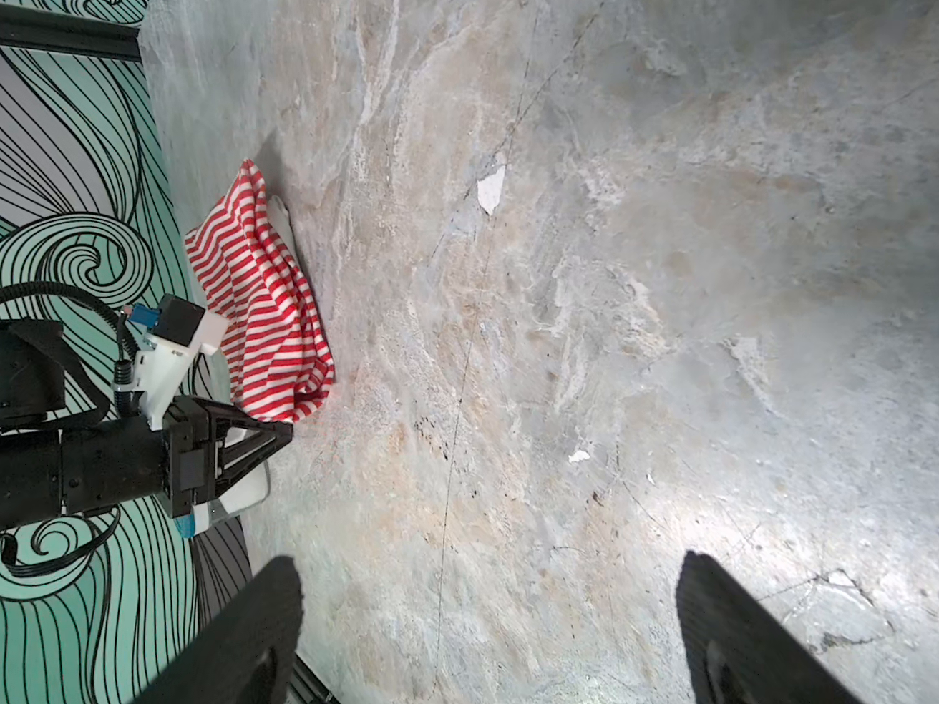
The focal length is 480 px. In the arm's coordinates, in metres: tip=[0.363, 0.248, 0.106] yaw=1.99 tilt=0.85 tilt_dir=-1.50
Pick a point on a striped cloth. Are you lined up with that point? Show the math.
Striped cloth: at (255, 285)
Where the gripper would land if lowered straight down: (699, 423)
Gap right in the picture ~ -0.331 m
Gap up in the picture ~ 0.006 m
Picture right, in the arm's axes = (cos(yaw), sin(yaw)) = (cos(1.99), sin(1.99)) = (-0.407, 0.913)
Picture up, in the arm's axes = (-sin(yaw), cos(yaw)) = (-0.913, -0.407)
Move = gap right * picture right + gap up * picture up = -0.331 * (-0.407, 0.913) + 0.006 * (-0.913, -0.407) = (0.129, -0.305) m
Target = tip + move = (0.363, 0.248) + (0.129, -0.305) = (0.492, -0.057) m
Length of the move = sqrt(0.129**2 + (-0.305)**2) = 0.331 m
Lined up (within 0.02 m)? 0.331 >= 0.02, so no
